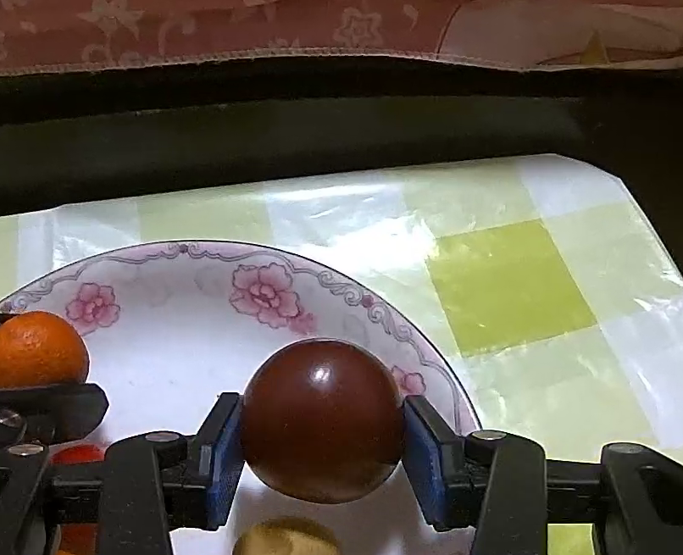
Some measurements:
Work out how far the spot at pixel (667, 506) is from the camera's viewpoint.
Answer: roughly 7.6 centimeters
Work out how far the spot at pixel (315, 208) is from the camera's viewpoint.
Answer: roughly 25.9 centimeters
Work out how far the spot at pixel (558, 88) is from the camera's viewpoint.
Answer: roughly 26.6 centimeters
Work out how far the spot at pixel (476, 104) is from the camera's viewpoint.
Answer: roughly 26.5 centimeters
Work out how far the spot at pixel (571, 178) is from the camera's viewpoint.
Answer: roughly 26.9 centimeters
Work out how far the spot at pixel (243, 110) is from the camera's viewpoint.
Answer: roughly 25.3 centimeters
